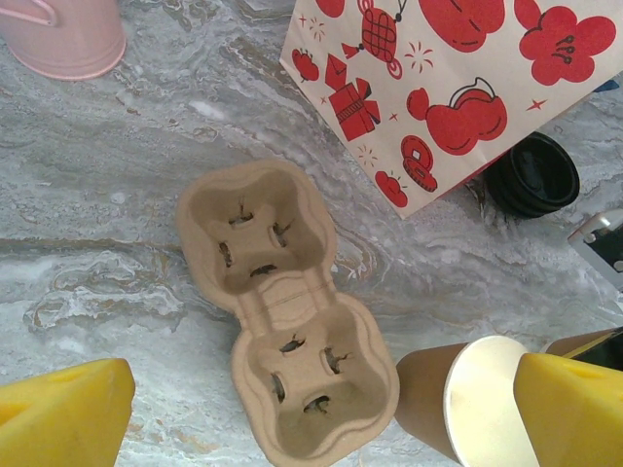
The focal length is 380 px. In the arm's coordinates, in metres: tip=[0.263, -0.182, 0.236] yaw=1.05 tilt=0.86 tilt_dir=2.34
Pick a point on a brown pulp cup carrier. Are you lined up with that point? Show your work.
Brown pulp cup carrier: at (283, 311)
Going straight down, the gripper lands at: (242, 378)
Gap right in the picture ≈ 0.025 m
Gap up in the picture ≈ 0.043 m
Picture right, in the arm's axes = (cos(yaw), sin(yaw)) = (cos(1.05), sin(1.05)) = (0.498, 0.867)
Picture up, in the arm's axes = (-sin(yaw), cos(yaw)) = (-0.867, 0.498)
Move = gap right · picture right + gap up · picture up = 0.025 · (0.498, 0.867) + 0.043 · (-0.867, 0.498) = (-0.025, 0.043) m
Goal = tip + move = (0.263, -0.182) + (-0.025, 0.043) = (0.238, -0.139) m
Distance to move = √((-0.025)² + 0.043²) = 0.050 m
Lined up (within 0.02 m)? 0.050 ≥ 0.02, so no
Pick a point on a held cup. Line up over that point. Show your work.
Held cup: at (467, 399)
Going straight down, the gripper lands at: (242, 378)
Gap right in the picture ≈ 0.131 m
Gap up in the picture ≈ -0.012 m
Picture right, in the arm's axes = (cos(yaw), sin(yaw)) = (cos(1.05), sin(1.05)) = (0.498, 0.867)
Picture up, in the arm's axes = (-sin(yaw), cos(yaw)) = (-0.867, 0.498)
Move = gap right · picture right + gap up · picture up = 0.131 · (0.498, 0.867) + (-0.012) · (-0.867, 0.498) = (0.076, 0.108) m
Goal = tip + move = (0.263, -0.182) + (0.076, 0.108) = (0.339, -0.074) m
Distance to move = √(0.076² + 0.108²) = 0.132 m
Lined up before the move (within 0.02 m)? 0.132 ≥ 0.02, so no
